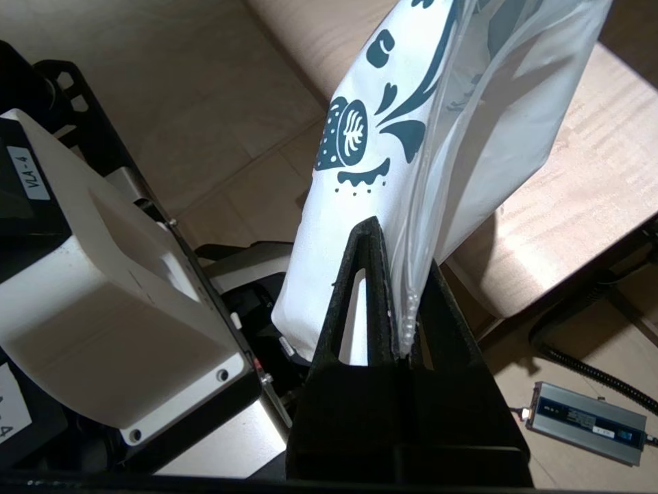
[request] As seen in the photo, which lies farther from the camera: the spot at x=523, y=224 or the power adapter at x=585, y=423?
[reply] power adapter at x=585, y=423
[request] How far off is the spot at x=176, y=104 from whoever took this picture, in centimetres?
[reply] 140.7
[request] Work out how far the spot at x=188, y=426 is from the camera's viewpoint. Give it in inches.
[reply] 16.5
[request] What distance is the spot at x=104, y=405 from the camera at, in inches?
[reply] 14.2
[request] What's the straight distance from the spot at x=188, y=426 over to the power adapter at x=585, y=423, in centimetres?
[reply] 81.3
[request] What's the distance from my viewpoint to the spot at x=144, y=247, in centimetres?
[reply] 40.1
